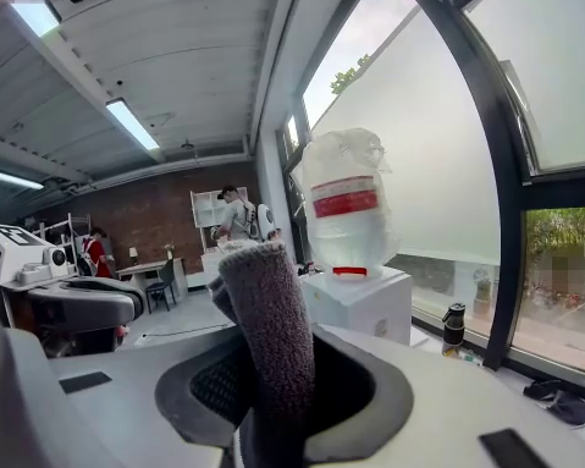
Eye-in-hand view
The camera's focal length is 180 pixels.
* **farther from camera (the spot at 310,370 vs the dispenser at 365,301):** the dispenser at 365,301
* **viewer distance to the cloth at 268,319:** 7 cm
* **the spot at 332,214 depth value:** 55 cm
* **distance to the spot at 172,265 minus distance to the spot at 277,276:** 279 cm
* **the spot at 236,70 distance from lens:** 165 cm
